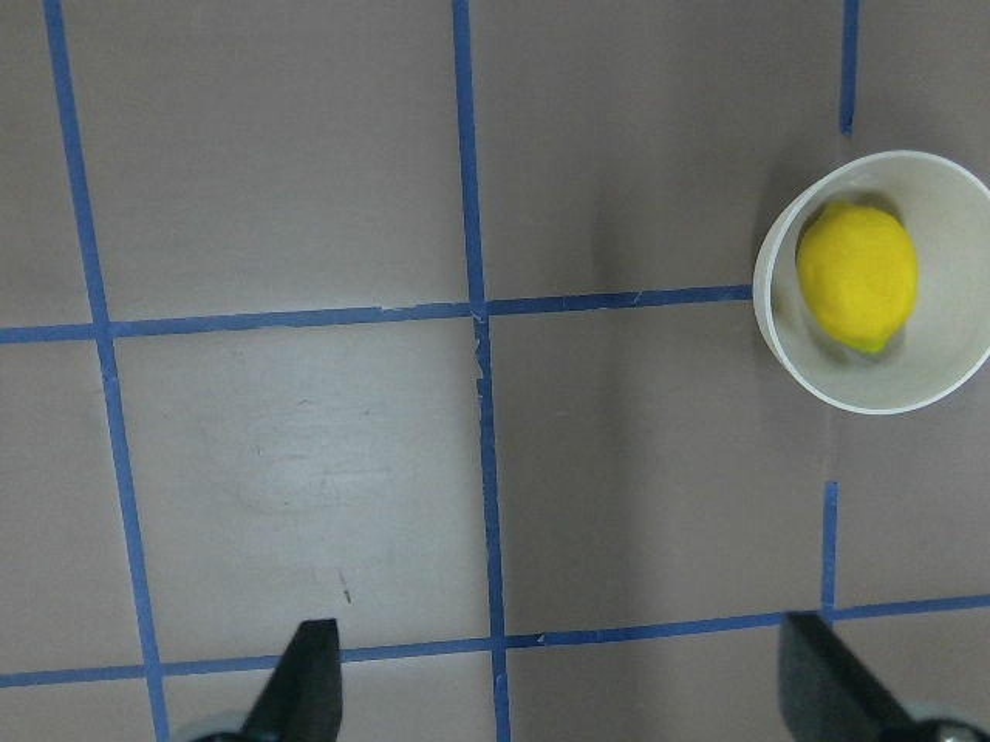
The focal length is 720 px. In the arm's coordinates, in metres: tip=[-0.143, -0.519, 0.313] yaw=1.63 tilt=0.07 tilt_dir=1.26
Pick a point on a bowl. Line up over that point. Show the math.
Bowl: pixel (939, 201)
Where the gripper would land: (489, 394)
Error right in the image ≈ 0.267 m
Error up in the image ≈ 0.116 m
Image right, in the arm's axes = (cos(yaw), sin(yaw)) = (cos(1.63), sin(1.63)) = (-0.059, 0.998)
Image up, in the arm's axes = (-sin(yaw), cos(yaw)) = (-0.998, -0.059)
Move = error right × image right + error up × image up = 0.267 × (-0.059, 0.998) + 0.116 × (-0.998, -0.059) = (-0.132, 0.260) m
New position = tip + move = (-0.143, -0.519) + (-0.132, 0.260) = (-0.275, -0.259) m
Distance to move = √((-0.132)² + 0.260²) = 0.292 m
Lined up to begin with (within 0.02 m)? 0.292 ≥ 0.02, so no
